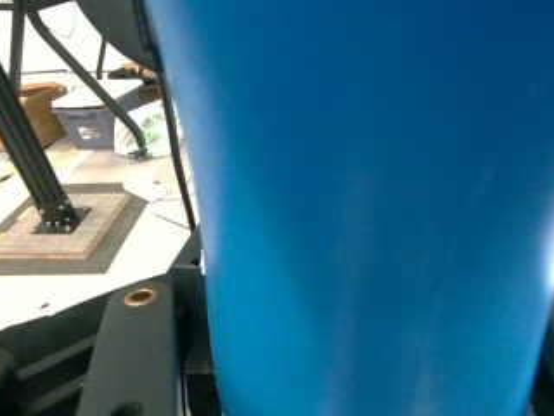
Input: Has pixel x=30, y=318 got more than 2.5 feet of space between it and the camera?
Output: Yes
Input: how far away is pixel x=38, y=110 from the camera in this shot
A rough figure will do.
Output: ~8 feet
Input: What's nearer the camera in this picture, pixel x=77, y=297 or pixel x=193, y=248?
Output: Pixel x=193, y=248
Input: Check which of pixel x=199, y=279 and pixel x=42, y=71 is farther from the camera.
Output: Pixel x=42, y=71
